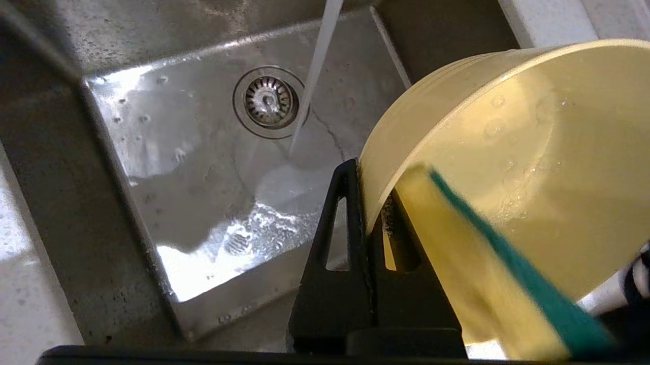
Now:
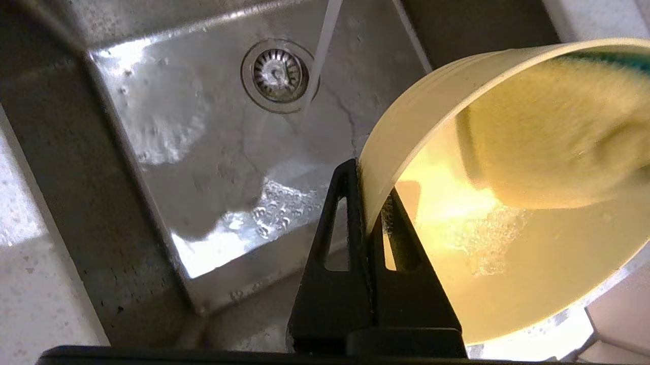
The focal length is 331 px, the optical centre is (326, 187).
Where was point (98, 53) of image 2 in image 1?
[94, 81]
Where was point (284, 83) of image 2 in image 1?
[275, 109]
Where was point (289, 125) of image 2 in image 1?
[279, 150]
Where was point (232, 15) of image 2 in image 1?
[226, 45]
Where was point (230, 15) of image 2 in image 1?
[223, 45]
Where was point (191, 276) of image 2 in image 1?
[179, 299]
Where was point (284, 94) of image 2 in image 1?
[274, 120]
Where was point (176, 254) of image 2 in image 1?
[166, 278]
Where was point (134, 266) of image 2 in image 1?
[123, 293]
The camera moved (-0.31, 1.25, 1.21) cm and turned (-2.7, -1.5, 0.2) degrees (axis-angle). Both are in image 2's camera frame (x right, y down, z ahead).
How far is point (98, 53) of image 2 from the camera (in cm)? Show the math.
Same point in image 1: (94, 81)
Lens distortion: small
With the camera's turn undone = (94, 81) rotated by (2.7, 1.5, -0.2) degrees = (103, 66)
Parallax in y = 66 - 53 = 13 px
Pixels from centre = 66 - 187 = -121 px
Depth = (focal length · move down - pixels from centre · move ahead) / parallax = (331 · 1.25 - (-121) · 1.21) / 13 = (413.75 - (-146.41)) / 13 = 560.16 / 13 = 43.1 cm
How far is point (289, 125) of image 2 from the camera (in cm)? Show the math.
Same point in image 1: (279, 150)
Lens distortion: small
With the camera's turn undone = (279, 150) rotated by (2.7, 1.5, -0.2) degrees = (287, 134)
Parallax in y = 134 - 125 = 9 px, too small to triangulate
Depth by eye ≈ 48.3 cm
